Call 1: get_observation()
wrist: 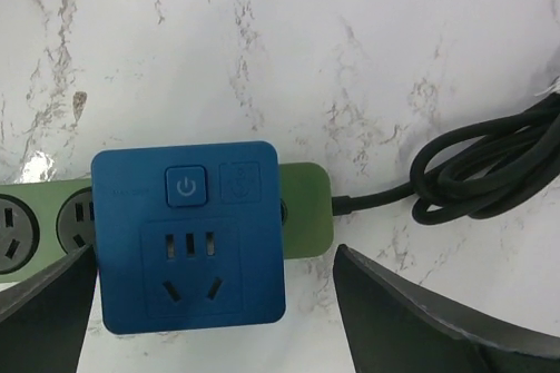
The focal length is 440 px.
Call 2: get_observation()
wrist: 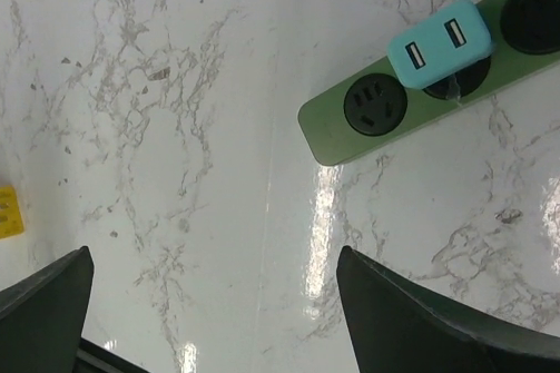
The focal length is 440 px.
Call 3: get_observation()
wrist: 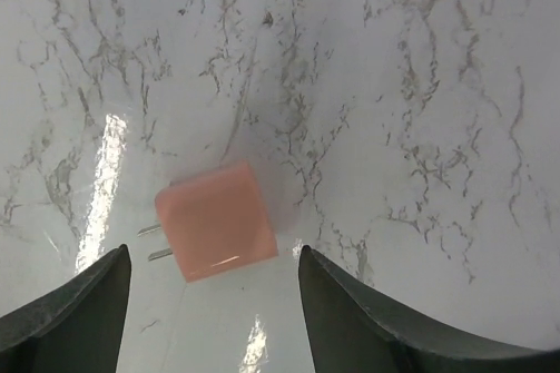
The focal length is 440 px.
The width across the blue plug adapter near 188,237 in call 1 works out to 60 mm.
